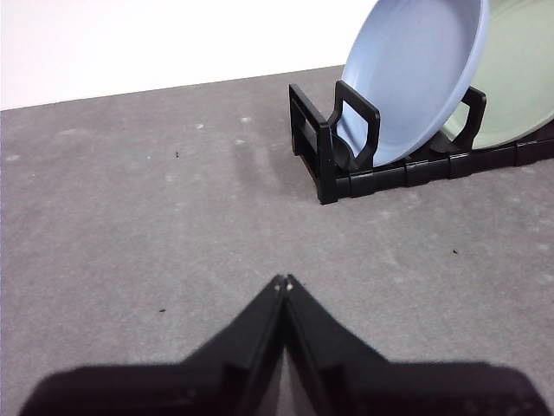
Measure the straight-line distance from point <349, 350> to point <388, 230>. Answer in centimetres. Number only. 25.5
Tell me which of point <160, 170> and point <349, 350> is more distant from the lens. point <160, 170>
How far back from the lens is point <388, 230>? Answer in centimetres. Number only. 32.7
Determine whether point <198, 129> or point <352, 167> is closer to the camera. point <352, 167>
